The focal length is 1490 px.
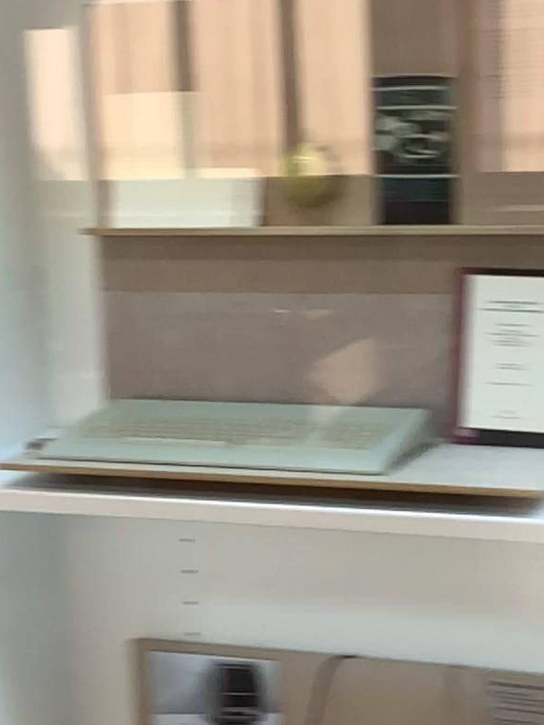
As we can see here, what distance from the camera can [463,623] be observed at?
2047 mm

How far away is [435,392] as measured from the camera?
1.98m

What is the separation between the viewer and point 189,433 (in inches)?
79.1

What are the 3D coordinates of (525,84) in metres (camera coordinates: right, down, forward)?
(0.32, -0.36, 1.89)

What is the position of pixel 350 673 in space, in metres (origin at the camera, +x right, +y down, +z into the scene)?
(0.11, 0.45, 2.15)

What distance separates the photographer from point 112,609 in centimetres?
232

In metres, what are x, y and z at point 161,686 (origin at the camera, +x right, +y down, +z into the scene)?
(-0.17, 0.49, 2.28)

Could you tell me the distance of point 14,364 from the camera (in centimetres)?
225

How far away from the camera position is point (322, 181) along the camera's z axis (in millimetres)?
2013

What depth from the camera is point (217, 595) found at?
2234 mm

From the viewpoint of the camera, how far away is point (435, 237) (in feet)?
6.45

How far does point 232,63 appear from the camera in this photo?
6.73 ft
